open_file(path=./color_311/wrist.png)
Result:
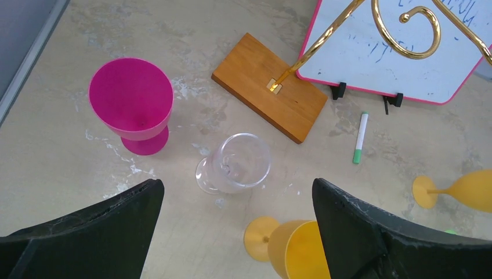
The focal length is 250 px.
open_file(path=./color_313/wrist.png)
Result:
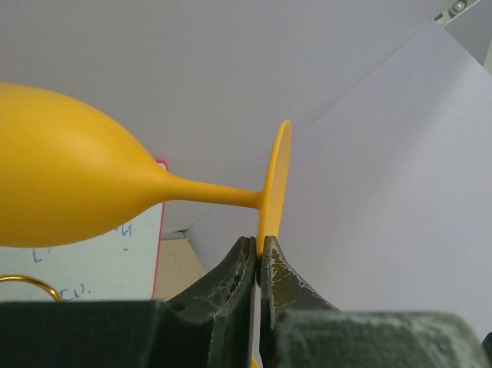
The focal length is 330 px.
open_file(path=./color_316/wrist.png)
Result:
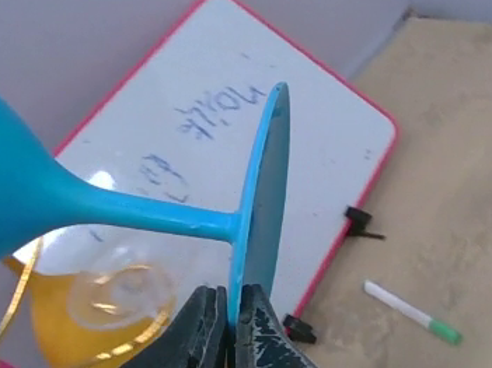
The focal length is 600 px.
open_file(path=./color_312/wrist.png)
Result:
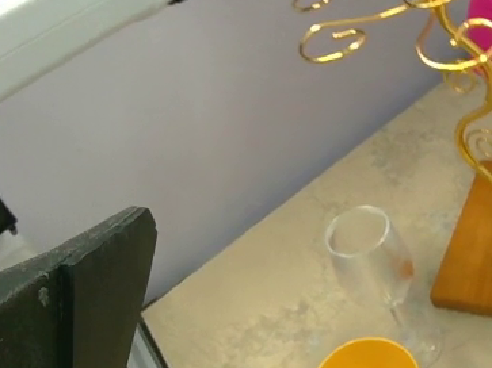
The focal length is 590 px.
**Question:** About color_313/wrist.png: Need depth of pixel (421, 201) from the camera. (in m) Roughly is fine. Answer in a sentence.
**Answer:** The camera sees pixel (421, 201) at a depth of 0.80 metres.

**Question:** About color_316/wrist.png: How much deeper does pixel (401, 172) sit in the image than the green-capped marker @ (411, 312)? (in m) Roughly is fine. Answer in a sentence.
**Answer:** From the viewpoint, pixel (401, 172) is farther than the green-capped marker @ (411, 312) by approximately 0.16 metres.

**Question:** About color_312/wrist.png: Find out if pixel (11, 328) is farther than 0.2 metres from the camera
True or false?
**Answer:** False

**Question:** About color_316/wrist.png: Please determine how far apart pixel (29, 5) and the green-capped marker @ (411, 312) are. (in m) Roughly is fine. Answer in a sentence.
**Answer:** Taking depth into account, pixel (29, 5) and the green-capped marker @ (411, 312) are 0.50 metres apart.

